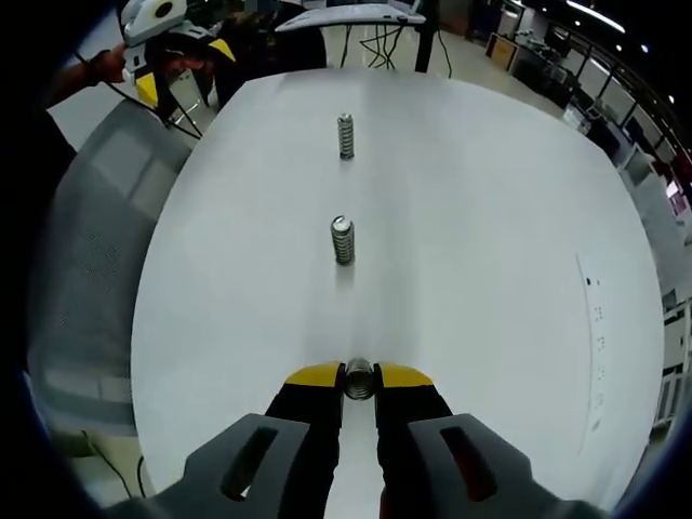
The distance between the lens and the spot at pixel (302, 296) is 0.185 m.
The Euclidean distance from the spring at pixel (359, 376) to the spot at pixel (188, 415) measures 0.188 m.
Of the spot at pixel (530, 234) and the spring at pixel (359, 376), the one in front from the camera's view is the spring at pixel (359, 376).
